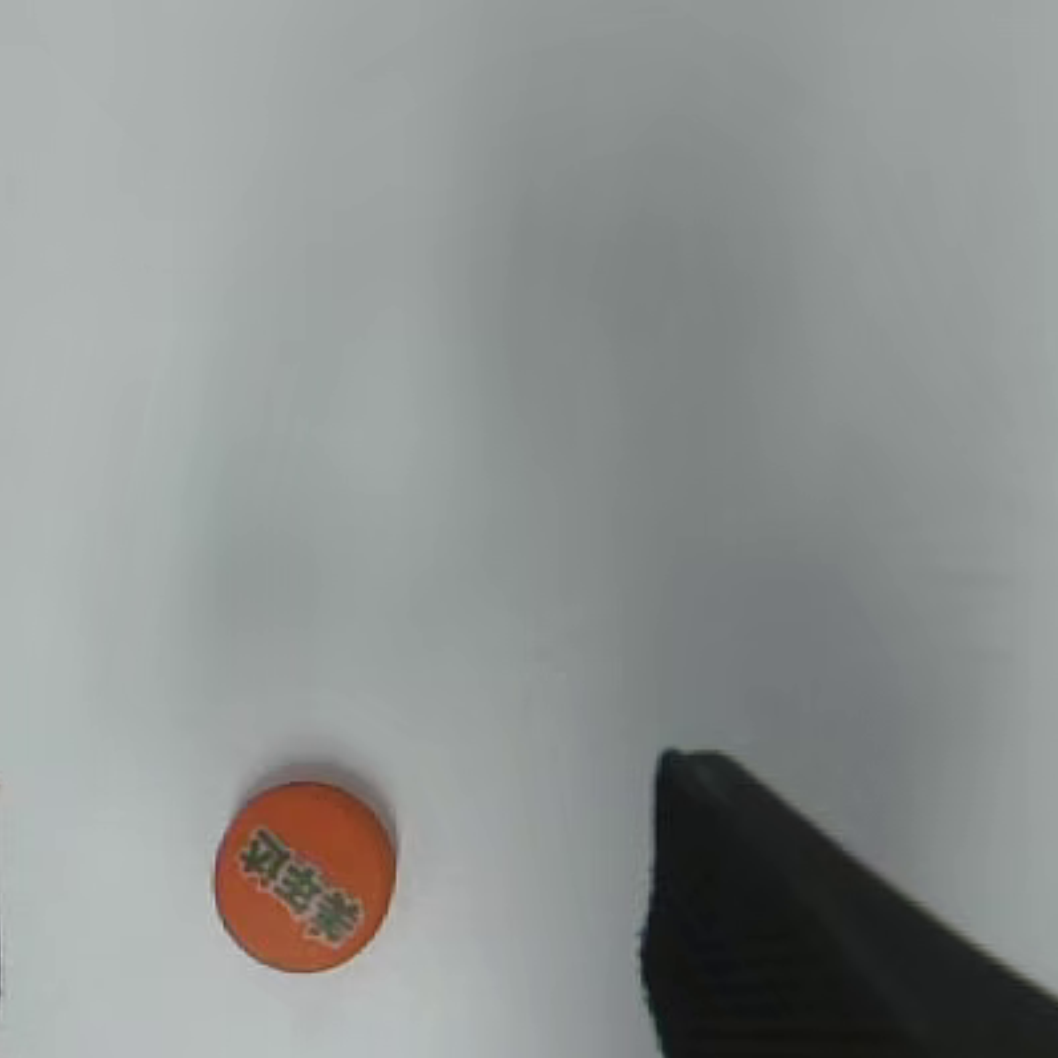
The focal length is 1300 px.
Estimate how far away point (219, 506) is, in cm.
21.4
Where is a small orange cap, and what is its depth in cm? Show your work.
Position in the image: (307, 870)
Edges: (305, 782), (305, 971)
Size in pixels = 971 - 782 = 189 px
Physical size ~ 2.8 cm
Depth = focal length * physical size / size in pixels = 1300 * 2.8 / 189 = 19.3 cm
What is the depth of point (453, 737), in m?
0.210
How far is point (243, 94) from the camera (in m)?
0.214
